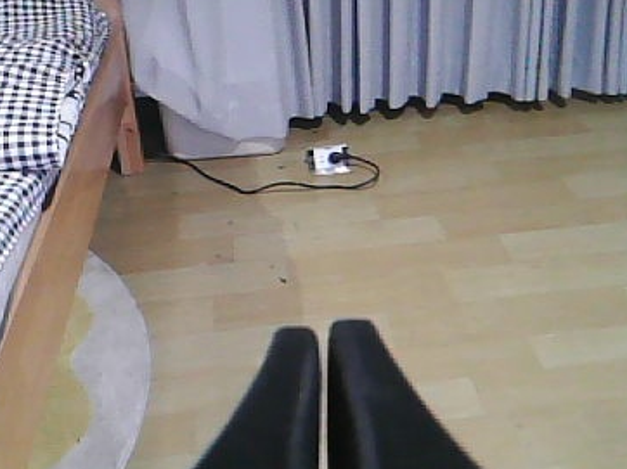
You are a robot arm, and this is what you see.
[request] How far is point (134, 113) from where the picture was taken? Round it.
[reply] 2.3 m
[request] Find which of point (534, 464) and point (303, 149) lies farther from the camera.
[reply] point (303, 149)
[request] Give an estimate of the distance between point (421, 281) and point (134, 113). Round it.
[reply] 0.9 m
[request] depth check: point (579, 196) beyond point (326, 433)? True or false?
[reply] true
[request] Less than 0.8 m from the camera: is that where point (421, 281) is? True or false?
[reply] false
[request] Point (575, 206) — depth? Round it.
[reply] 2.1 m
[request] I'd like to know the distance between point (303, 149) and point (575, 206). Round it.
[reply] 0.8 m
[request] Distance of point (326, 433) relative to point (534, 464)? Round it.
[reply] 1.3 m
